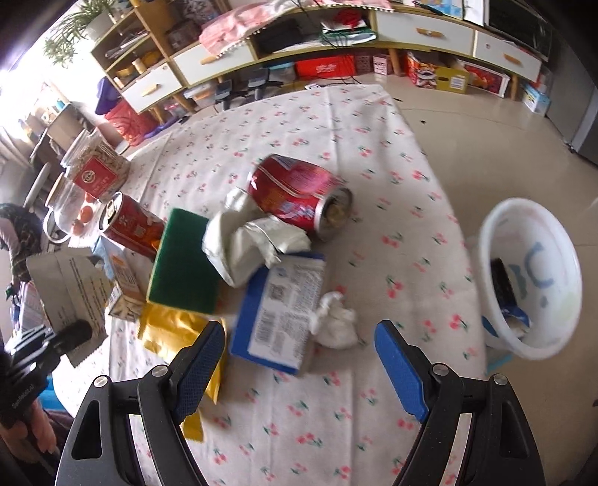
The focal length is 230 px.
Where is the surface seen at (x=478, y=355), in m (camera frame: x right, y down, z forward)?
(0.146, 0.076, 0.136)

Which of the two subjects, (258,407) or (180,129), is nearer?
(258,407)

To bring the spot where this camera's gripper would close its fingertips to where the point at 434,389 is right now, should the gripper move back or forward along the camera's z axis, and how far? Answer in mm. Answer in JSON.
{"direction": "back", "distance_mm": 68}

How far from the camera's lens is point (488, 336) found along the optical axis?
0.183 m

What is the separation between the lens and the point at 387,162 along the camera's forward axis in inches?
8.57

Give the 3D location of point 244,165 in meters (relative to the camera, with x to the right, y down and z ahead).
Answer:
(-0.067, -0.118, 0.257)

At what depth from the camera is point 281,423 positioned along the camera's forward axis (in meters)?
0.151

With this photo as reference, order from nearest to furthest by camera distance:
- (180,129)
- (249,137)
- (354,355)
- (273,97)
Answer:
1. (354,355)
2. (249,137)
3. (273,97)
4. (180,129)

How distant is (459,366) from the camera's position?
0.454ft

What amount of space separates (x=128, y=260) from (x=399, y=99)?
1.019 meters

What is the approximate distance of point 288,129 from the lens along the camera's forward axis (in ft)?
0.866

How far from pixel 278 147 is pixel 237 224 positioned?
0.465 ft

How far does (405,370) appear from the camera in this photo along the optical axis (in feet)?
0.247

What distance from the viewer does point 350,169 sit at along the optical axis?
219 millimetres

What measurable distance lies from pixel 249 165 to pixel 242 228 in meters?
0.131

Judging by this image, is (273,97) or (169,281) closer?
(169,281)

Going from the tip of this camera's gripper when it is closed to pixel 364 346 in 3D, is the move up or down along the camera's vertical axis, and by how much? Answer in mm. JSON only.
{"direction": "down", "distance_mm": 26}

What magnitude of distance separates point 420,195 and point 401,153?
0.062 meters

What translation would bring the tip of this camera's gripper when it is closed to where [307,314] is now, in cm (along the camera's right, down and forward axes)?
(0.4, -0.2, 2.6)

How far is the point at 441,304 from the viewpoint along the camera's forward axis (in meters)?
0.161

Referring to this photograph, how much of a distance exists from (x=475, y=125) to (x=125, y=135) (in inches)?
74.01

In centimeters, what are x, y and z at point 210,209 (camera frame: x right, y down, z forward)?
(-10.3, -6.2, 24.6)

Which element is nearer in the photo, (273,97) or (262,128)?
(262,128)

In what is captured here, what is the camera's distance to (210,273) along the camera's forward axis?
7.55 inches

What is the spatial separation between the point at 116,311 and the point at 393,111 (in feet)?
1.386

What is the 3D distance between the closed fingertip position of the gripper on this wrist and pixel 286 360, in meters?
0.037

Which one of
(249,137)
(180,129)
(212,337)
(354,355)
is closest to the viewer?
(212,337)
